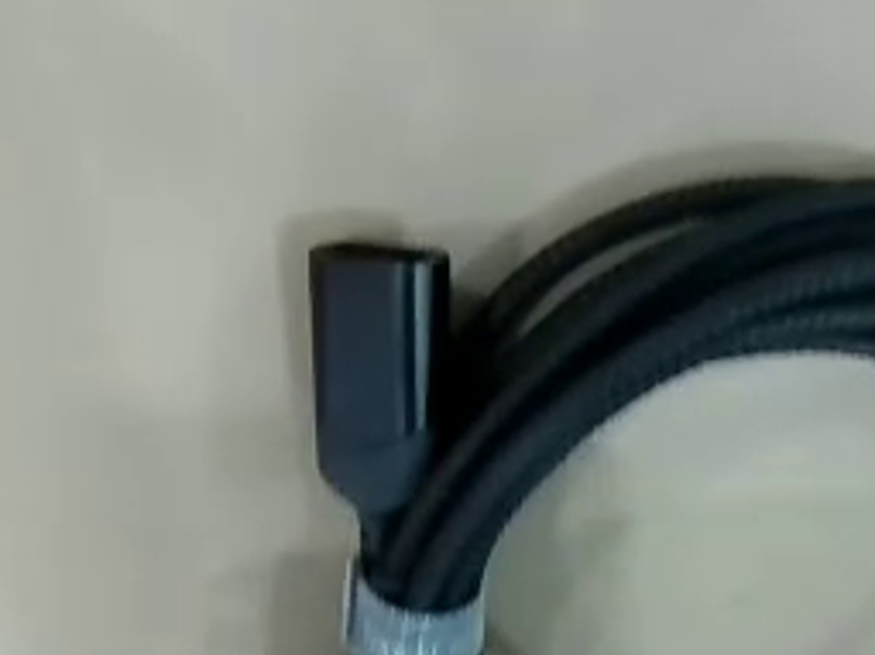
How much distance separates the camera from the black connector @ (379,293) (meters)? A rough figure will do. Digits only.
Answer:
0.15
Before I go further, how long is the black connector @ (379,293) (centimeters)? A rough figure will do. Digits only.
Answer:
3
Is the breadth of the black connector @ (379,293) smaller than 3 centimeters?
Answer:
yes
